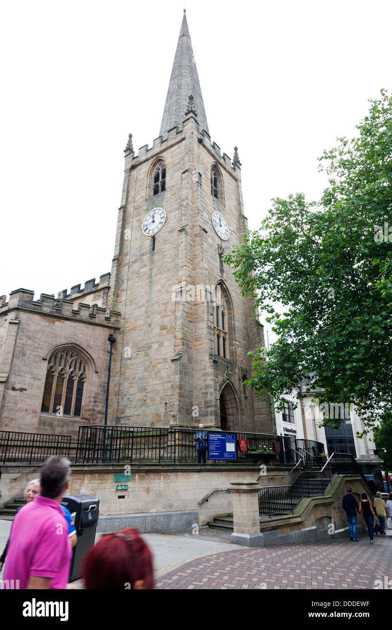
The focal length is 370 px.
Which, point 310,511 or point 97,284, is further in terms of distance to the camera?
point 97,284

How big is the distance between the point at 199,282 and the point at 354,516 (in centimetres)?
1310

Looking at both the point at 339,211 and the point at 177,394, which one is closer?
the point at 339,211

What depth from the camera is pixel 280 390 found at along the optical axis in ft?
50.3

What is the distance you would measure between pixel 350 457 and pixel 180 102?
95.6 feet

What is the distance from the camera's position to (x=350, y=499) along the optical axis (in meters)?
12.3

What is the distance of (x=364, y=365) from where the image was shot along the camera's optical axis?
12.8 metres

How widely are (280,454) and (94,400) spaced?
9952 mm

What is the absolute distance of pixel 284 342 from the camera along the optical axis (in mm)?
15695

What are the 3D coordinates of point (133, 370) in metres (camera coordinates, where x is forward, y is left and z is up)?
(20.64, 3.53, -3.10)

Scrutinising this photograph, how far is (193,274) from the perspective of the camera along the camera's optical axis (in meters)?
21.1

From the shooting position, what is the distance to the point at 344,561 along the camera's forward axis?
28.6 feet

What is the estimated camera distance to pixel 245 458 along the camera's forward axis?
15.9 metres

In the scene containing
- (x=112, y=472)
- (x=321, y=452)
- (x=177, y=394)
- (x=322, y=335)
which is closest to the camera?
(x=112, y=472)

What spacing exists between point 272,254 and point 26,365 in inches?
506

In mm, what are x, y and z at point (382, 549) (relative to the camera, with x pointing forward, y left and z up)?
(11156, -5671, -7132)

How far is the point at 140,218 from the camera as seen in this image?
25.6 meters

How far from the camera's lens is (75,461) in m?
11.5

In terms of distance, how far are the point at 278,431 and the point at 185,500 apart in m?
26.2

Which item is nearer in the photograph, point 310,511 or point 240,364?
point 310,511

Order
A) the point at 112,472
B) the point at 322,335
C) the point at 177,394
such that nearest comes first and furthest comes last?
the point at 112,472, the point at 322,335, the point at 177,394

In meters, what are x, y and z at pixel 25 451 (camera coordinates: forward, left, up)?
(15.85, 7.37, -5.88)
